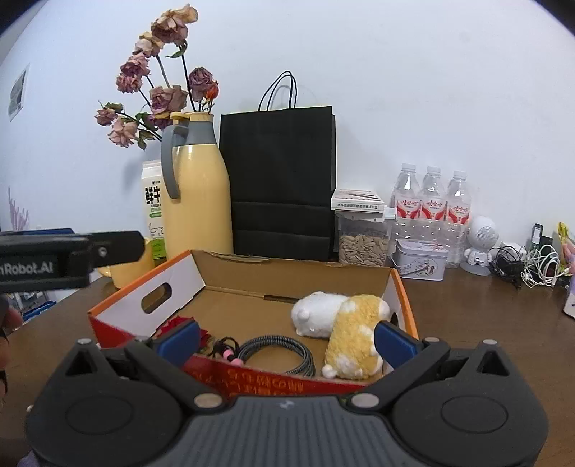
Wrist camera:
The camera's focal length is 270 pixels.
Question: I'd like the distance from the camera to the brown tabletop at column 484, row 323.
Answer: ~32.7 cm

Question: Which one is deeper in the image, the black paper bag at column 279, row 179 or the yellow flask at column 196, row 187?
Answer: The black paper bag

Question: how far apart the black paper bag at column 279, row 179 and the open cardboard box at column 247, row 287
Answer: ~23.2 cm

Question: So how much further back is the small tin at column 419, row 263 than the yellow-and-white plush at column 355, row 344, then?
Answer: ~23.8 cm

